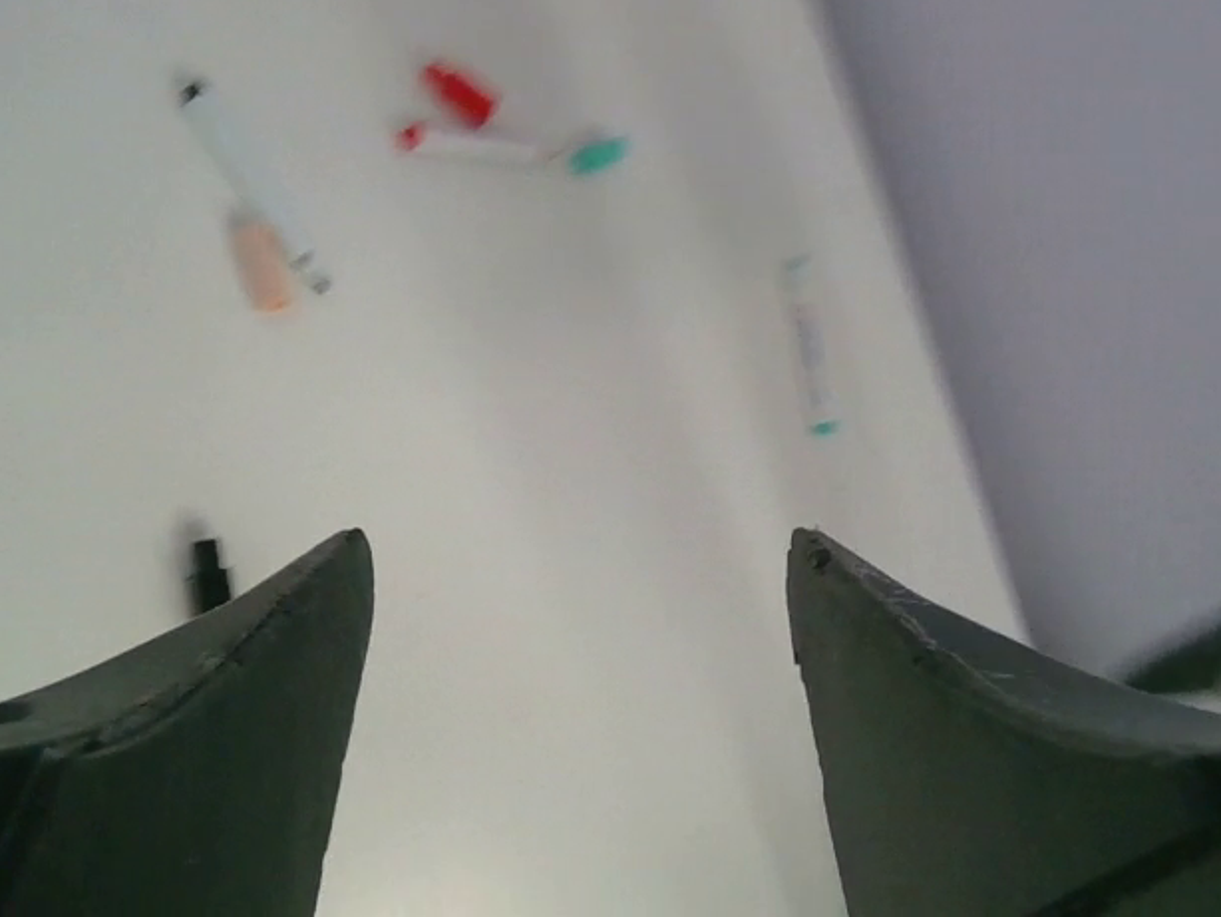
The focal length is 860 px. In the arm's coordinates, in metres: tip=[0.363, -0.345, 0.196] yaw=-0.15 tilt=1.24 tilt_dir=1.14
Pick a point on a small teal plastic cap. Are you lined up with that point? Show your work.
Small teal plastic cap: at (599, 152)
Where the gripper would land, going straight down: (239, 607)
Error right in the picture ~ 0.156 m
Error up in the picture ~ 0.239 m
Picture right, in the arm's axes = (cos(yaw), sin(yaw)) = (cos(-0.15), sin(-0.15)) = (0.989, -0.149)
Picture up, in the arm's axes = (-sin(yaw), cos(yaw)) = (0.149, 0.989)
Move = error right * picture right + error up * picture up = 0.156 * (0.989, -0.149) + 0.239 * (0.149, 0.989) = (0.190, 0.213) m
New position = tip + move = (0.363, -0.345) + (0.190, 0.213) = (0.553, -0.132) m
Distance to move = sqrt(0.190**2 + 0.213**2) = 0.285 m
Lined up (within 0.02 m)? 0.285 >= 0.02, so no
